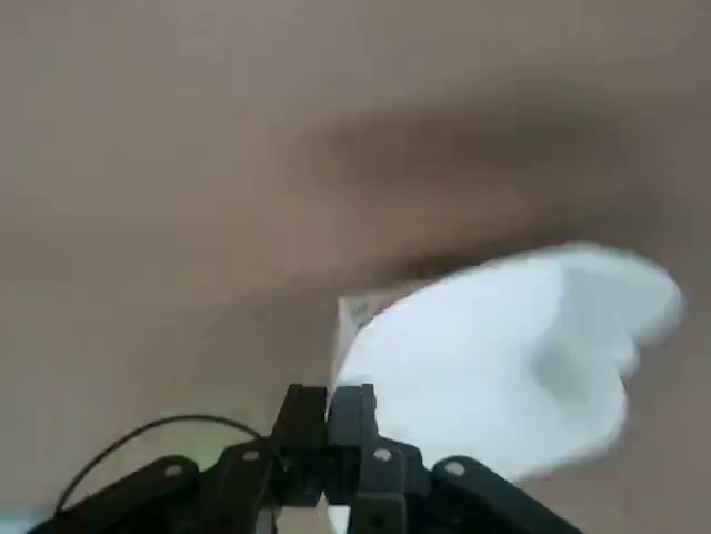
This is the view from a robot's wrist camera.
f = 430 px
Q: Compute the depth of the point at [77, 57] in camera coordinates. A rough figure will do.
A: 0.17 m.
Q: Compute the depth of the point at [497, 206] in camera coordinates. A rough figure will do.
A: 0.18 m.
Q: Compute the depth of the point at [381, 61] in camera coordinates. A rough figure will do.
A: 0.16 m.
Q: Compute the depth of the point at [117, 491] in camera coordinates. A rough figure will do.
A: 0.09 m.
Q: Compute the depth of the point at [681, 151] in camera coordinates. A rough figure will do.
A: 0.16 m.
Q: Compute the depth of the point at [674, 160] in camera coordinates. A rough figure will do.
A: 0.17 m.
